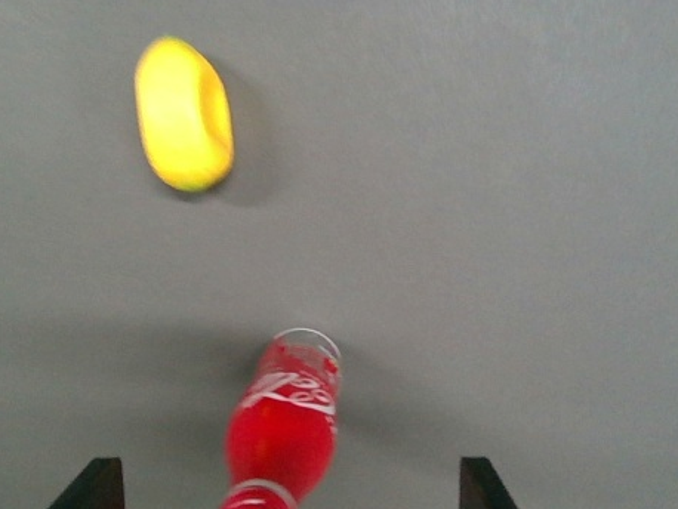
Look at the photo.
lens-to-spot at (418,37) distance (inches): 13.3
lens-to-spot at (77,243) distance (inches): 14.1
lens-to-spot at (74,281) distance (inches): 14.3
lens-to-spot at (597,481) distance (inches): 15.0
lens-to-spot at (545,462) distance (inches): 14.9
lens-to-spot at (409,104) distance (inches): 13.6
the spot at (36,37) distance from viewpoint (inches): 13.4
